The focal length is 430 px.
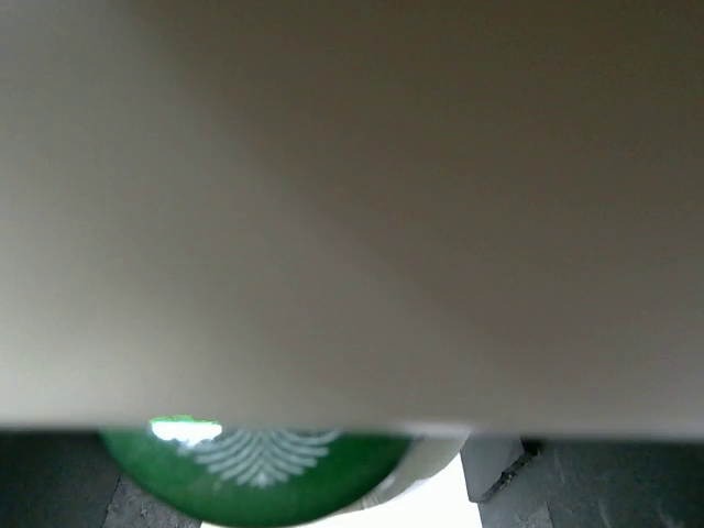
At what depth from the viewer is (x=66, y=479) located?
0.163ft

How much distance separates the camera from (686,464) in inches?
1.20

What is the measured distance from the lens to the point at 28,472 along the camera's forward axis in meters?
0.044

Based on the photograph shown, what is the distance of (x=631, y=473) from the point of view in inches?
1.34

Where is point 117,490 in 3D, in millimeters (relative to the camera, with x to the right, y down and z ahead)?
(-34, 31, 59)

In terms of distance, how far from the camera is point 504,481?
5.8cm

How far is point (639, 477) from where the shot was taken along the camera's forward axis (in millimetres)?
33

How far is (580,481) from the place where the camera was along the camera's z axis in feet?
0.135

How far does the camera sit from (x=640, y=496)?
0.107 feet

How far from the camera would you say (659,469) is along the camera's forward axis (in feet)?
0.104
